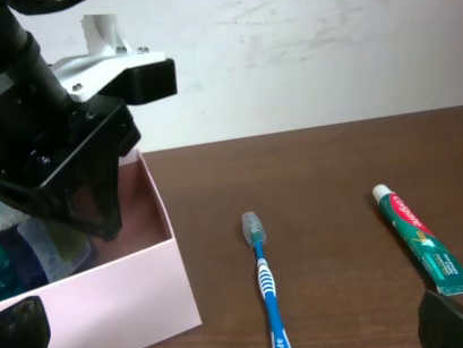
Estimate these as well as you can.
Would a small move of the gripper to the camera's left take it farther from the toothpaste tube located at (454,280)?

yes

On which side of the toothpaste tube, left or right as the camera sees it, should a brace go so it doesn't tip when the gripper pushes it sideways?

right

